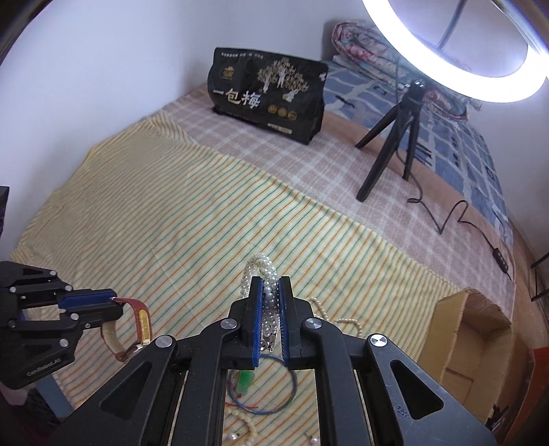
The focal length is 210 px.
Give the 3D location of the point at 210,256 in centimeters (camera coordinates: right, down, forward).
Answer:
(-7.0, 3.3, 23.8)

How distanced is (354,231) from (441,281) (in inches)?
6.48

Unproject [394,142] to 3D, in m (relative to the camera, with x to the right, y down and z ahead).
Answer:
(0.176, -0.120, 0.243)

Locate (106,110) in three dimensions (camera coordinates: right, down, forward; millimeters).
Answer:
(-348, -252, 295)

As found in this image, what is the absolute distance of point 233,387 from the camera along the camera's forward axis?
0.166 metres

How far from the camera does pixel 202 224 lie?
0.848 feet

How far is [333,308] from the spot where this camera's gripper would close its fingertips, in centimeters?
12.2

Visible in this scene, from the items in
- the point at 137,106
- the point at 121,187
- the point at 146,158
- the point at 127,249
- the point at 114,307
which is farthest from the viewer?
the point at 137,106

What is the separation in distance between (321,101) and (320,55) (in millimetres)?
815

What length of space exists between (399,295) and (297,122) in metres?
0.308

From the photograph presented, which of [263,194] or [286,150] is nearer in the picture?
[263,194]

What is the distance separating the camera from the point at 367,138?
1.106 feet

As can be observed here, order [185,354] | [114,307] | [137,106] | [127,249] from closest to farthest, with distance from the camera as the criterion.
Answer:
1. [185,354]
2. [114,307]
3. [127,249]
4. [137,106]

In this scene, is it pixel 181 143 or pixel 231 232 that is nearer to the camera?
pixel 231 232

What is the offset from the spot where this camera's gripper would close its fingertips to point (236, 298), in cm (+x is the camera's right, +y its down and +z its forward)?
(-3.7, 3.9, 8.6)

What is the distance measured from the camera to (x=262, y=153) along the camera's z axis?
33.1 centimetres

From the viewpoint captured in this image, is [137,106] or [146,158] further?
[137,106]

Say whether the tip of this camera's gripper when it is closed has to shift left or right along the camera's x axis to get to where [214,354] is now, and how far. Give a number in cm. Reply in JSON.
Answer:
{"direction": "left", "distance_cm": 2.0}

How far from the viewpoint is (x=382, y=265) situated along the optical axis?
0.240 meters

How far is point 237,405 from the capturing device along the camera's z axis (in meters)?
0.156

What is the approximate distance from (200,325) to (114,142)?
0.403 m

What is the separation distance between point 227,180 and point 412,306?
30.8 centimetres

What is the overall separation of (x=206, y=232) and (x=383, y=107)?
64.1 cm

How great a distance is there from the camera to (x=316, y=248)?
249mm

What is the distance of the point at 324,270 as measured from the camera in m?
0.236

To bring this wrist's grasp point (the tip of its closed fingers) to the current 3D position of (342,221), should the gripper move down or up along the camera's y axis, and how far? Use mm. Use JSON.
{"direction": "up", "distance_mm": 46}

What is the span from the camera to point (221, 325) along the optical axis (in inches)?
3.03
